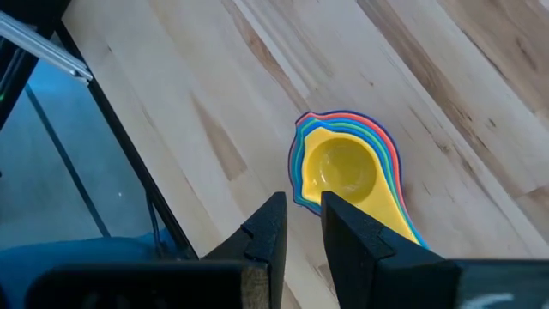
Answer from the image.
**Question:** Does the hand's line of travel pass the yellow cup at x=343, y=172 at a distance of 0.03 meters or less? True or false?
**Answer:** false

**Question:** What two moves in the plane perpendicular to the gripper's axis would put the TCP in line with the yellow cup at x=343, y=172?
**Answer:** right: 36 millimeters / down: 26 millimeters

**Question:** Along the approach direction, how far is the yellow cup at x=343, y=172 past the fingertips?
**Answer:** approx. 88 millimeters

